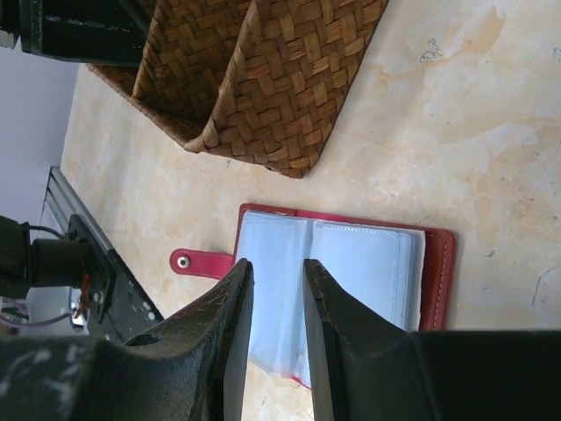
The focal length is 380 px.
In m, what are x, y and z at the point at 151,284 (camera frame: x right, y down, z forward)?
(-0.133, 0.076, 0.392)

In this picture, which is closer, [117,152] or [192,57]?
[192,57]

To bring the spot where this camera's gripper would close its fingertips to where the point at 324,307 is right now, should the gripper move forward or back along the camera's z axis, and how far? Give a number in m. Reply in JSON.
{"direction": "back", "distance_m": 0.055}

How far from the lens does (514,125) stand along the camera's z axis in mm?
156

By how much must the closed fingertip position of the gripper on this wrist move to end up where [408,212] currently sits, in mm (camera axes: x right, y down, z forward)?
(65, -20, 40)

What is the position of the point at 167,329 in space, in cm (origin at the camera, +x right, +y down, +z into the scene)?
(-2.4, 2.5, 8.1)

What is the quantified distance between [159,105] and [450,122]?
0.591ft

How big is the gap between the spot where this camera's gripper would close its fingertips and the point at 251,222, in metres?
0.12

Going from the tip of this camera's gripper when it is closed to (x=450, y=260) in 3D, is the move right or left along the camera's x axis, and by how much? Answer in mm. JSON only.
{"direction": "right", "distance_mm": 77}

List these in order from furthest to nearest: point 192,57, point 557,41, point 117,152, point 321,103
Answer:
point 117,152 → point 192,57 → point 321,103 → point 557,41

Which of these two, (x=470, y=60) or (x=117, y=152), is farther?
(x=117, y=152)

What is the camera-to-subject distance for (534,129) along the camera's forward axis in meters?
0.15

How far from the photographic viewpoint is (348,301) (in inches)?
3.86

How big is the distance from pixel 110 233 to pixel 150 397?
487 mm

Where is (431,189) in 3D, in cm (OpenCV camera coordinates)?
(7.3, -1.0, 18.0)

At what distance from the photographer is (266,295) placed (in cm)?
24.6

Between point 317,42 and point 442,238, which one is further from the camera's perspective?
point 317,42

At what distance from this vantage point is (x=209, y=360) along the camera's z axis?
0.07 m

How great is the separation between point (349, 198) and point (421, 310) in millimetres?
73

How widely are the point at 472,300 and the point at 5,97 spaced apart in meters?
0.78

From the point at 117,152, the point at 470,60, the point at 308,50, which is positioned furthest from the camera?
the point at 117,152

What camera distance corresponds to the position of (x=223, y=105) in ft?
0.59

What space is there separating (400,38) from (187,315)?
0.598ft

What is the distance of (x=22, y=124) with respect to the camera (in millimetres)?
682

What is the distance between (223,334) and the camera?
82 mm

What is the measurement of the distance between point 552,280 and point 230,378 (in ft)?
0.42

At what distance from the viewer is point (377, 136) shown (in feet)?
0.68
